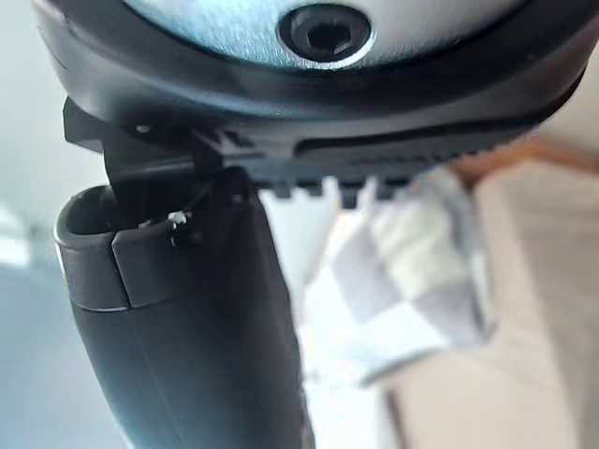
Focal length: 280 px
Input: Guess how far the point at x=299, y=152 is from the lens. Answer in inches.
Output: 2.6
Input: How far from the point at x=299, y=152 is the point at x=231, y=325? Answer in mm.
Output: 42
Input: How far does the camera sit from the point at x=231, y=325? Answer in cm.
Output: 6.2
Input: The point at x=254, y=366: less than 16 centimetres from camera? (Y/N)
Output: Y.
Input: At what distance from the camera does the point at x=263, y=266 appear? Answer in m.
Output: 0.070
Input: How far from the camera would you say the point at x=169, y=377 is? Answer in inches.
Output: 2.4
